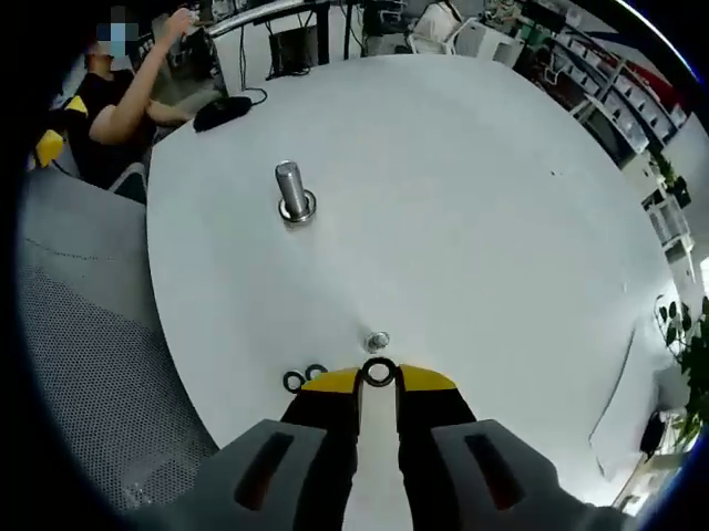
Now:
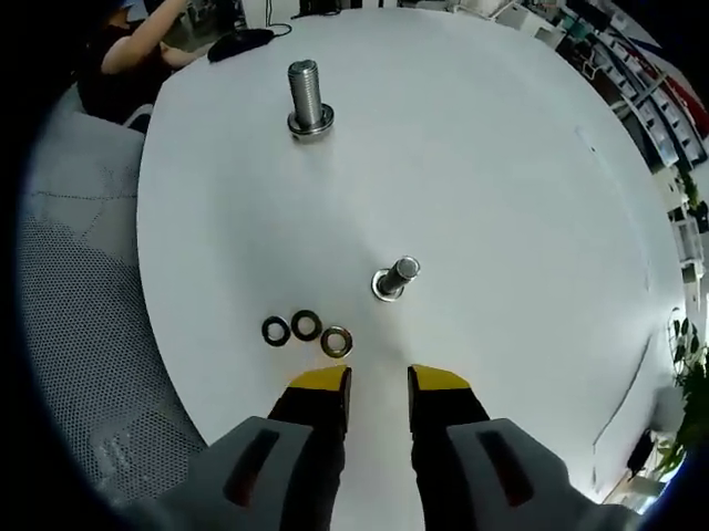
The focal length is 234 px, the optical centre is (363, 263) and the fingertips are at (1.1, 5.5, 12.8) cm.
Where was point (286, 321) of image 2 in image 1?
[301, 373]
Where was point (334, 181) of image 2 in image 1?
[323, 261]
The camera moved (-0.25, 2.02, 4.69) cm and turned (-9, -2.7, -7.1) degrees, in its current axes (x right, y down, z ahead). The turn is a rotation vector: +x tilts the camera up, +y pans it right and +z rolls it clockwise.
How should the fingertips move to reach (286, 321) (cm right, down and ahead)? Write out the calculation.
Same point in image 1: (301, 373)
Lens distortion: too large to triangulate
Estimated depth ≈ 14.1 cm
Right of the camera ≈ -4.9 cm
Down from the camera ≈ 3.7 cm
Offset = (right, down, depth) - fingertips = (-4.9, 3.7, 14.1) - (1.1, 5.5, 12.8) = (-6.0, -1.8, 1.3) cm
Between the fingers? no
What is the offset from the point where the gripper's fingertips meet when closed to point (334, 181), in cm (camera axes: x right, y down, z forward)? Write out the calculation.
Same point in image 1: (323, 261)
Lens distortion: too large to triangulate
Estimated depth ≈ 16.2 cm
Right of the camera ≈ -2.1 cm
Down from the camera ≈ -6.0 cm
Offset = (right, down, depth) - fingertips = (-2.1, -6.0, 16.2) - (1.1, 5.5, 12.8) = (-3.2, -11.5, 3.4) cm
Between the fingers? no
